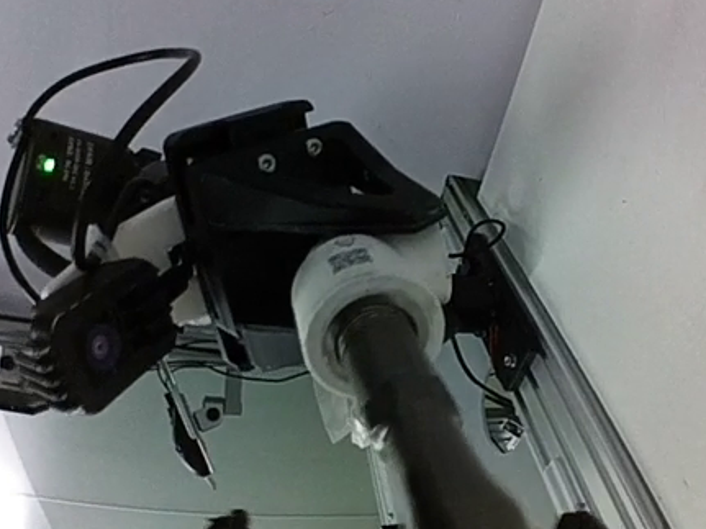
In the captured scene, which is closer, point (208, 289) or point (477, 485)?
point (477, 485)

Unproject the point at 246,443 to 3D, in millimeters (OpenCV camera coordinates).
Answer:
(-312, 513, 1560)

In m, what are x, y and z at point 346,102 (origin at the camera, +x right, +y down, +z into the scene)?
(-0.009, -0.188, 0.639)

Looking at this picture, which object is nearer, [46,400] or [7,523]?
[46,400]

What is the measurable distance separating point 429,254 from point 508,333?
1.380 ft

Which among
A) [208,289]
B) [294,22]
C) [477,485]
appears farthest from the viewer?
[294,22]

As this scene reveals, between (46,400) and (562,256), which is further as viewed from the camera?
(562,256)

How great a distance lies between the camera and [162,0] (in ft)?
1.796

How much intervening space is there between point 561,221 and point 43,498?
1.893 metres

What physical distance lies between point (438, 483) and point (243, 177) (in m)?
0.125

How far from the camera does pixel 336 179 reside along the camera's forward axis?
19.9 centimetres

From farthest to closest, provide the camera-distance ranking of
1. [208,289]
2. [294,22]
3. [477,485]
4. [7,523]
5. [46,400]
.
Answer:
[7,523], [294,22], [208,289], [46,400], [477,485]

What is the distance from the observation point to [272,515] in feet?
5.909

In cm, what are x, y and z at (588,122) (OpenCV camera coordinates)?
(21.5, -13.2, 47.5)

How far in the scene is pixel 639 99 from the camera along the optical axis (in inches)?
15.87

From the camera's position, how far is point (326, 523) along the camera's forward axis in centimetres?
183.7

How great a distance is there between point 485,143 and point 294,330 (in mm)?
546

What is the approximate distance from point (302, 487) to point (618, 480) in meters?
1.501

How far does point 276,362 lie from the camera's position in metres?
0.213

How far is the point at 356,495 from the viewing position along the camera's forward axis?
1780mm

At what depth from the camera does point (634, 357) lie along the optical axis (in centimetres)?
39.0

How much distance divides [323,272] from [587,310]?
0.370m

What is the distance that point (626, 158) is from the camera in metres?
0.418
